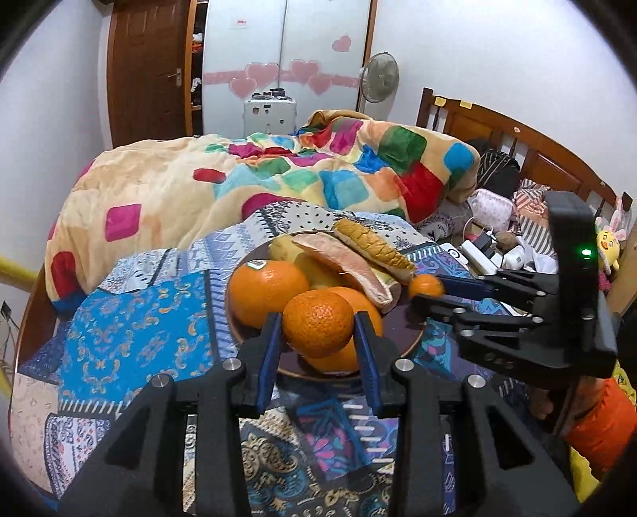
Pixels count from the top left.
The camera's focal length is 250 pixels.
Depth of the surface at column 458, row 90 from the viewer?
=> around 1.082 m
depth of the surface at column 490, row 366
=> around 0.107 m
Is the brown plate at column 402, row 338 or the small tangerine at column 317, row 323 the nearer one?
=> the small tangerine
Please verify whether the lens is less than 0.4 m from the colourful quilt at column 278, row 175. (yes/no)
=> no
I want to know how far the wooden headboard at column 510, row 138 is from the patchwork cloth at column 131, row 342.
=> around 1.585 m
